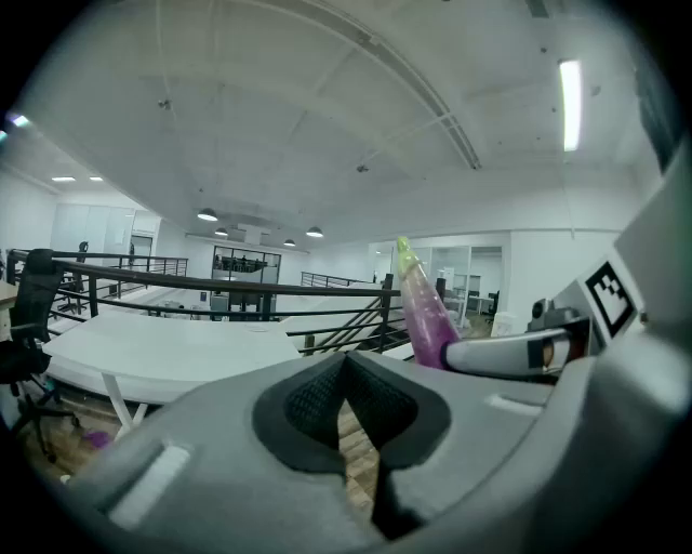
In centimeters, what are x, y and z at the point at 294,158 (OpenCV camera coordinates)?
(-124.2, -279.5, 333.9)

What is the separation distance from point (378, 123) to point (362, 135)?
0.404 m

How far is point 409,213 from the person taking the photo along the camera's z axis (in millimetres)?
4057

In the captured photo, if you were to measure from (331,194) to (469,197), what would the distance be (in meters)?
3.879

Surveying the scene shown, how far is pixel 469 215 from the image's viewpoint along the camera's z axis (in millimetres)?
2865

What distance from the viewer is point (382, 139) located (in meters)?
2.614

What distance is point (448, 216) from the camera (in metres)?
3.268

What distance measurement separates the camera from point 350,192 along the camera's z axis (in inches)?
186.15

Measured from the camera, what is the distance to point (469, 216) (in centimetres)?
286.5

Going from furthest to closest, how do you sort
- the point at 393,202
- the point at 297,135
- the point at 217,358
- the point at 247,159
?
1. the point at 393,202
2. the point at 247,159
3. the point at 297,135
4. the point at 217,358

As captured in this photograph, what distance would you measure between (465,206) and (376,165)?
88.05 inches

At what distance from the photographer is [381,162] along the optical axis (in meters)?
3.363

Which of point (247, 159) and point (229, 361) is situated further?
point (247, 159)

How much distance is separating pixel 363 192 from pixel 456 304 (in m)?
4.633

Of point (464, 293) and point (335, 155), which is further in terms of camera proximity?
point (464, 293)

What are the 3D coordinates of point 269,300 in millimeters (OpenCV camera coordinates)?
(-622, 207, 1247)

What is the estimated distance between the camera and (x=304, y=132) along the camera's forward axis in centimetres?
259.0

